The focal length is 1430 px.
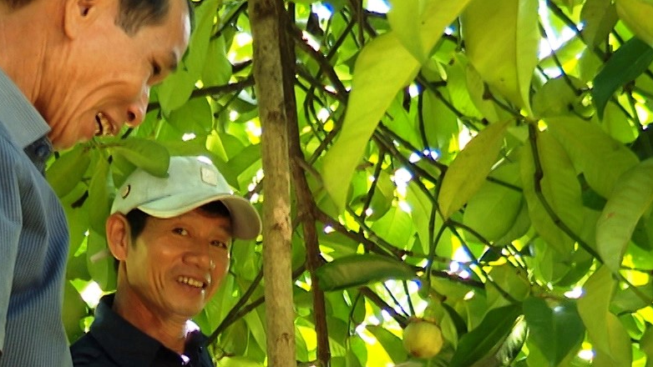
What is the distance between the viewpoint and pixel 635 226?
1.21 m

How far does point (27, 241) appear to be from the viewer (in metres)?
1.22

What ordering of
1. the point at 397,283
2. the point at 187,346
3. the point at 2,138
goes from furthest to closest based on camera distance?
1. the point at 397,283
2. the point at 187,346
3. the point at 2,138

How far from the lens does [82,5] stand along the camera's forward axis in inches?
56.3

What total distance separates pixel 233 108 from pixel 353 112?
1.53 metres

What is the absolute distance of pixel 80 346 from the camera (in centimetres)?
199

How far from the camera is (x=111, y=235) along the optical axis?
2.24 meters

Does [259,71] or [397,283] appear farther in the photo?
[397,283]

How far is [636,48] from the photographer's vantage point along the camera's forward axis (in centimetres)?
118

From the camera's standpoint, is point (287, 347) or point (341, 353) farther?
point (341, 353)

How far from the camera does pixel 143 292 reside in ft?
6.98

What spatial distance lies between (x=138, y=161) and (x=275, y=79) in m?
0.36

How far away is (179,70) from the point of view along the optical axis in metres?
1.92

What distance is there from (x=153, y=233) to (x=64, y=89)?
76 centimetres

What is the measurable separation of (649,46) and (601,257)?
19 cm

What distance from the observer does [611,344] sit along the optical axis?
140 centimetres

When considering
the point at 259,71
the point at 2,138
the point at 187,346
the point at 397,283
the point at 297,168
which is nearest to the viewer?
the point at 2,138

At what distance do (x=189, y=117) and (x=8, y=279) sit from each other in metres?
1.03

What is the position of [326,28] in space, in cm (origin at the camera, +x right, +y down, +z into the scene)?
(0, -28, 262)

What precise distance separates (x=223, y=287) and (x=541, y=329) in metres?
1.06

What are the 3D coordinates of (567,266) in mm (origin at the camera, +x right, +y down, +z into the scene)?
(314, 108, 1863)

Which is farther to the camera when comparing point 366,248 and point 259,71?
point 366,248

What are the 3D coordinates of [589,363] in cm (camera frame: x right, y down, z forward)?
(37, 26, 204)
